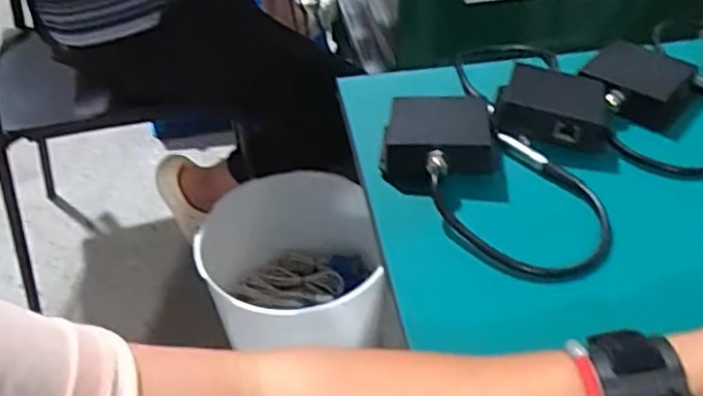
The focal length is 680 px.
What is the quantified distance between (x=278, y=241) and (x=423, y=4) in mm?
477

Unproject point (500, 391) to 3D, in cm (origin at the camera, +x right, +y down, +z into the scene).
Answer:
(6.4, 8.4, 29.0)

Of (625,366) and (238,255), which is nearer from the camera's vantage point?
(625,366)

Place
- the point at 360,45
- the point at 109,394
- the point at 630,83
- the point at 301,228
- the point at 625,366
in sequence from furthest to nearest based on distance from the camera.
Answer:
the point at 360,45, the point at 301,228, the point at 630,83, the point at 625,366, the point at 109,394

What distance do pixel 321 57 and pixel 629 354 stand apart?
3.120ft

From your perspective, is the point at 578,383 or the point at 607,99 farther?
the point at 607,99

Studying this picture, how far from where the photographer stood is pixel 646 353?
29.2 centimetres

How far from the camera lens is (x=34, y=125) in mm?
1063

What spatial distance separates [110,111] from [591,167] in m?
0.842

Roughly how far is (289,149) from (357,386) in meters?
1.130

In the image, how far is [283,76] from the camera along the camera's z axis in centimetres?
122.0

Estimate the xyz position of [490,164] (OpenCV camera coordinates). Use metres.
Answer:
(0.095, -0.023, 0.459)

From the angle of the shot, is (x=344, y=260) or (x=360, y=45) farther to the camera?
(x=360, y=45)

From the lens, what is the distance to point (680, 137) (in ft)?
1.668

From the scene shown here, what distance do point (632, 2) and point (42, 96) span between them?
3.150 feet

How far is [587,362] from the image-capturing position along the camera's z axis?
29.7cm

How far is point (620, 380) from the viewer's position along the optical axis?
0.290m

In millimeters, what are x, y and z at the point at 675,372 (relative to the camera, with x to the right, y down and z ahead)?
(139, 75, 289)

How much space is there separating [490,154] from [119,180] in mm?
1409

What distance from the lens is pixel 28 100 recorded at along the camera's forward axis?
3.793 ft

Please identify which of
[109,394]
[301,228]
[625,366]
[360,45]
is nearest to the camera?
[109,394]

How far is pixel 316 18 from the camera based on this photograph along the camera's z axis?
154.8 cm

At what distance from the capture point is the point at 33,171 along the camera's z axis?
1615 mm
